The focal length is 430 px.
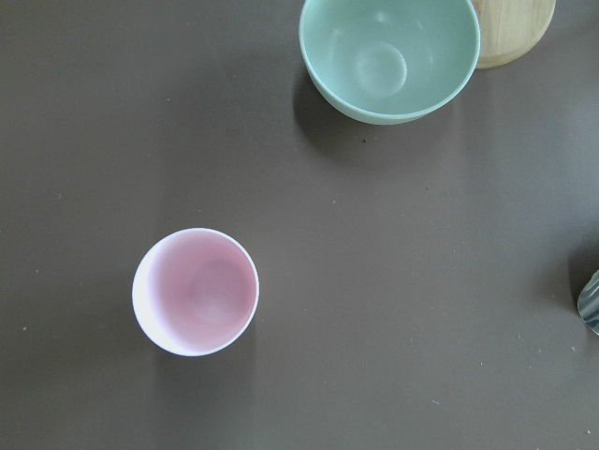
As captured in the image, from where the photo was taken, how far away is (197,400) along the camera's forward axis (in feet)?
1.09

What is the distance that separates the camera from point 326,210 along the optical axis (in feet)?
1.17

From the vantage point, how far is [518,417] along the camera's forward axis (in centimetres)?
33.3

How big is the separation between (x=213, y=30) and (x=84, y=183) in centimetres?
17.1

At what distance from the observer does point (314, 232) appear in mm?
353

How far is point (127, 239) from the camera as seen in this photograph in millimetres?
349

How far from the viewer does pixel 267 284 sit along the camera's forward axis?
1.135 feet

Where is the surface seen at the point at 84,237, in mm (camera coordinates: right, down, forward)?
(-174, 11, 348)

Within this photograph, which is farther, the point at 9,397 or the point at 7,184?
the point at 7,184

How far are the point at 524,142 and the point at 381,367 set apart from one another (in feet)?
0.73

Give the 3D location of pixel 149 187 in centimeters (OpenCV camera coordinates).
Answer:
(-12.4, -2.9, 35.5)

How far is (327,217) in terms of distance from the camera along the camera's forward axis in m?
0.35

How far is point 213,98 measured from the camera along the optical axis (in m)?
0.37

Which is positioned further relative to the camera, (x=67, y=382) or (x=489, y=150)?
(x=489, y=150)

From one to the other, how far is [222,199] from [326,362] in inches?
6.07

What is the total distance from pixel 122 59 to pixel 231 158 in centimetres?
13.0

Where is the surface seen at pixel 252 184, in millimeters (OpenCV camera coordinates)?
(-40, -33, 358)

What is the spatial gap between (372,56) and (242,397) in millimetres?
295

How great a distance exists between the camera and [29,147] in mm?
358

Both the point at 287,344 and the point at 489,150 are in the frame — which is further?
the point at 489,150

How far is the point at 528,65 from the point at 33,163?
430 millimetres
